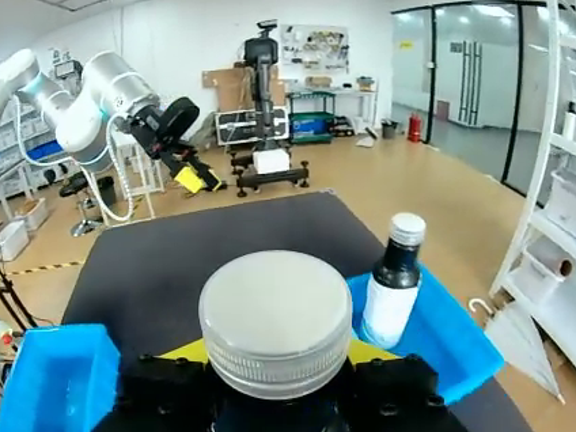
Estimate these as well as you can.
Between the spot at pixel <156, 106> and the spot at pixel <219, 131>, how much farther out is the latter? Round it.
3.2 m more distance.
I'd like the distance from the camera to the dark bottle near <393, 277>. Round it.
Depth: 0.3 m.
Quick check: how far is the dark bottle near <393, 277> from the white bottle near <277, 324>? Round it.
I get 0.3 m.
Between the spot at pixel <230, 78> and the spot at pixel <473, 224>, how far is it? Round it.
About 3.5 m.
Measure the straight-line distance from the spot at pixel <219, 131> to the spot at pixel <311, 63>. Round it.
Straight line: 1.8 m.
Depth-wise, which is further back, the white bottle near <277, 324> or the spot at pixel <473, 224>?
The spot at pixel <473, 224> is deeper.
